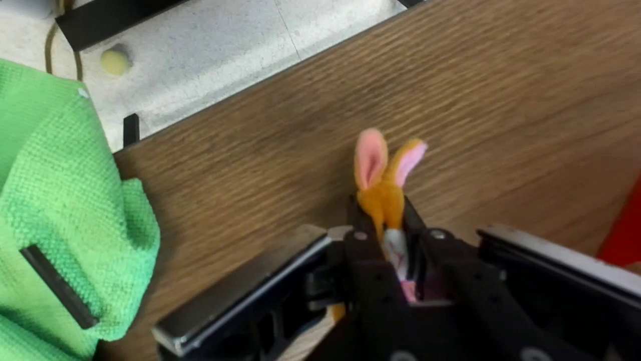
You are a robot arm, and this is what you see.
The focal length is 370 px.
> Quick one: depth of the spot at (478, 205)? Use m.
0.209 m.
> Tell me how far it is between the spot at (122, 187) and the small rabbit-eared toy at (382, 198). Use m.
0.127 m.
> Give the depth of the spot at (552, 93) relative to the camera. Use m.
0.193 m.
